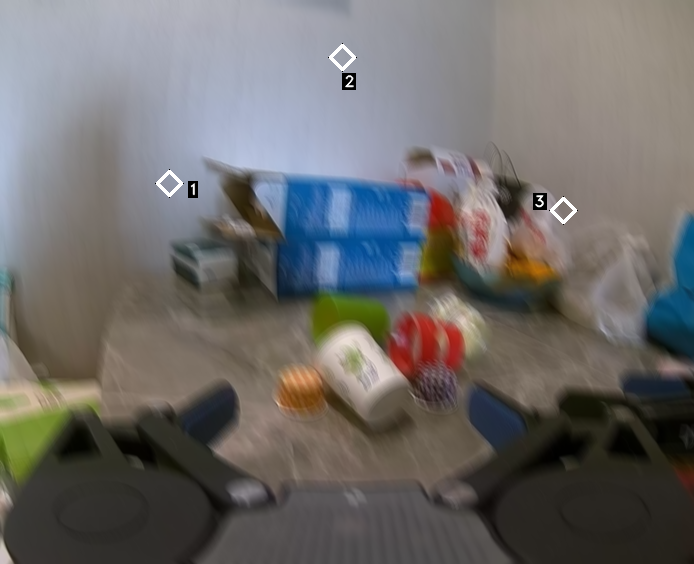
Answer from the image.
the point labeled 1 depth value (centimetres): 67.6
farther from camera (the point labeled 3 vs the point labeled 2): point labeled 3
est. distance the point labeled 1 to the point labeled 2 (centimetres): 52.6
